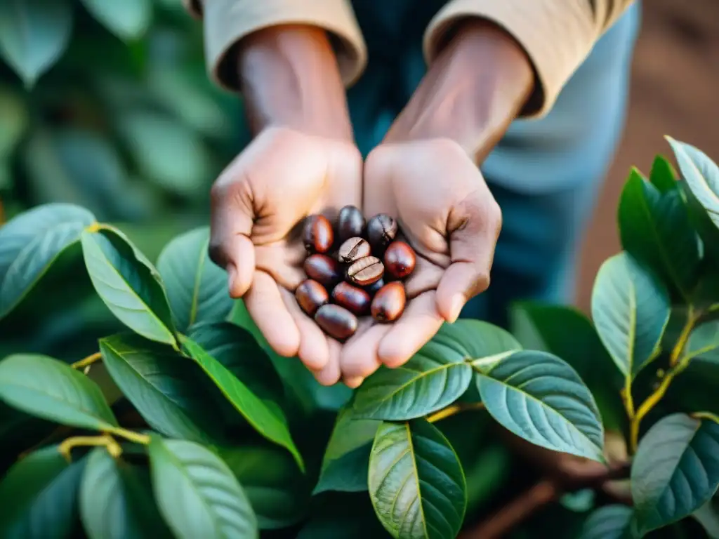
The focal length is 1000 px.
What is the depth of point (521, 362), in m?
0.571
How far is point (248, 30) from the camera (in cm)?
73.7
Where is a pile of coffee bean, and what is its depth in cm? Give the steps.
Location: (354, 270)
Edge pixels: (336, 337), (361, 213)
Span in the image = √((361 − 336)² + (337 − 213)²) = 126 px
Real span ≈ 8.7 cm
Depth = focal length × real span ÷ span in the image = 1000 × 8.7 ÷ 126 = 69.0 cm
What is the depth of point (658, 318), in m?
0.595
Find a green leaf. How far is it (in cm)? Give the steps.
Location: (432, 373)
Edge pixels: (357, 416), (505, 331)
Span in the image = √((505 − 357)² + (416 − 331)²) = 171 px
Real span ≈ 9.7 cm
Depth = focal length × real span ÷ span in the image = 1000 × 9.7 ÷ 171 = 56.7 cm
